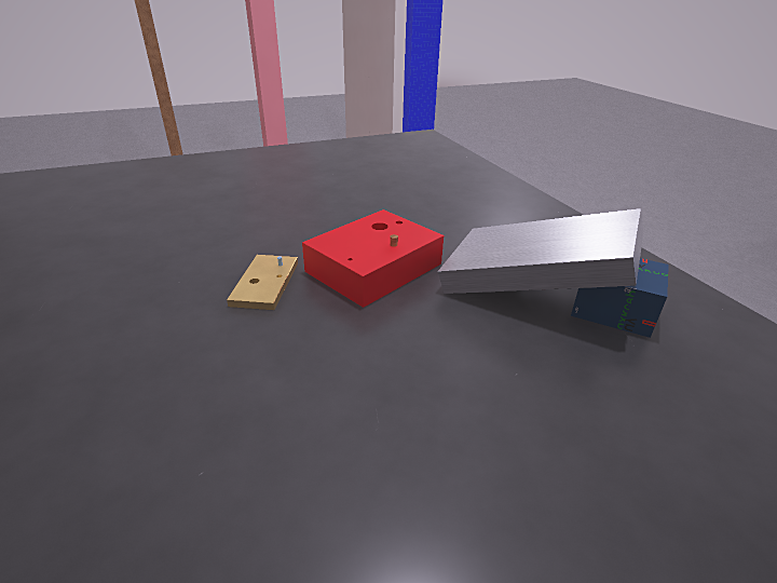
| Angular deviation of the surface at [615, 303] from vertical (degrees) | 0 |
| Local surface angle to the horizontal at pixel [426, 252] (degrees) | 89 |
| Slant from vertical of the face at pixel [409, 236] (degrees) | 90 |
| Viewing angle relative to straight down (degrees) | 56 |
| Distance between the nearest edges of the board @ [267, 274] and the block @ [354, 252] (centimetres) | 1.4 |
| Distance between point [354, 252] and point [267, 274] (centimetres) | 11.7 |
